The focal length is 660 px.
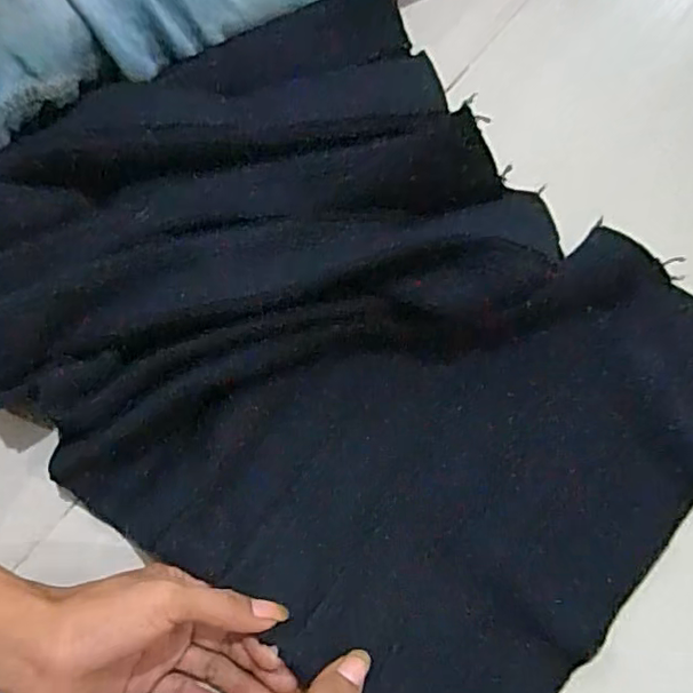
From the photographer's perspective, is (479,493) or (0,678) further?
(479,493)

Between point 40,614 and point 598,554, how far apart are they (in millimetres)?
319

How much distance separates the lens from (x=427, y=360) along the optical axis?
0.406m

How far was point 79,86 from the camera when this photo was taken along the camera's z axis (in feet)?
1.331

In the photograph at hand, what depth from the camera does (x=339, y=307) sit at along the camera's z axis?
39.1 cm

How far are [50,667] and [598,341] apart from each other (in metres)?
0.361

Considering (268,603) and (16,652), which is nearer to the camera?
(16,652)

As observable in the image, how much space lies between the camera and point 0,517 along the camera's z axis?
0.377m

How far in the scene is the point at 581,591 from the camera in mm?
391

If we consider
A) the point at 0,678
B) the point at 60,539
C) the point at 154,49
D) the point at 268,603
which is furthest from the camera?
the point at 154,49

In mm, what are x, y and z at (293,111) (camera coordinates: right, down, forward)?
(-36, -147, 451)

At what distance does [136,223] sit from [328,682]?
282 mm

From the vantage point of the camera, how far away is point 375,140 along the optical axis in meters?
0.449

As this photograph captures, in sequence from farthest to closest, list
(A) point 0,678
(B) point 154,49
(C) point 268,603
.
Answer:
1. (B) point 154,49
2. (C) point 268,603
3. (A) point 0,678

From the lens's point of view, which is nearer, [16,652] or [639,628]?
[16,652]

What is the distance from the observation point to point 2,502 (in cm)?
38.0

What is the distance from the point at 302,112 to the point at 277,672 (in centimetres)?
34.3

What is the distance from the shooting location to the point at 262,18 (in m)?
0.463

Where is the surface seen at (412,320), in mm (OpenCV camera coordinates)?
(38, -13, 402)

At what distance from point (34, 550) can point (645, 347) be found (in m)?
0.403

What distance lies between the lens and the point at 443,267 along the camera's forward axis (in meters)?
0.402

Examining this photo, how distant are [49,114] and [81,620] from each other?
0.294 metres

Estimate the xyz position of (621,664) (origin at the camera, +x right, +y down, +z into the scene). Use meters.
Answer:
(0.163, 0.189, 0.378)
